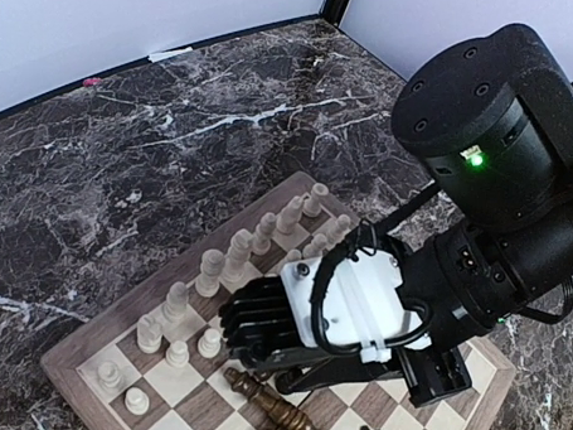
**Question:** distance camera point (416,53)
(Unit: metres) Tell me briefly.
**Answer:** Roughly 0.672 m from the viewpoint.

**Question:** How far is point (426,33) located from point (58,29)? (Unit: metres) Tell me briefly.
**Answer:** It comes to 0.542 m.

**Question:** Let me check the distance from point (567,256) to point (372,162). (Unit: metres) Tell me briefly.
**Answer:** Just about 0.335 m.

**Question:** Depth to point (58,29), please. (Unit: metres) Tell me briefly.
**Answer:** Maybe 0.400 m.

**Question:** Which of these two is further from the camera: point (563,38), point (516,327)? Tell me briefly.
**Answer:** It's point (563,38).

**Question:** Can you estimate how far point (563,38) is from point (516,327)? (Unit: metres) Tell me briefly.
**Answer:** About 0.395 m.

**Question:** Tell me the distance from the viewpoint to point (372,162). (Unit: metres) Tell me briefly.
**Answer:** Looks like 0.493 m.

**Question:** Next: point (567,256) or point (426,33), which is closer to the camera? Tell me briefly.
**Answer:** Point (567,256) is in front.

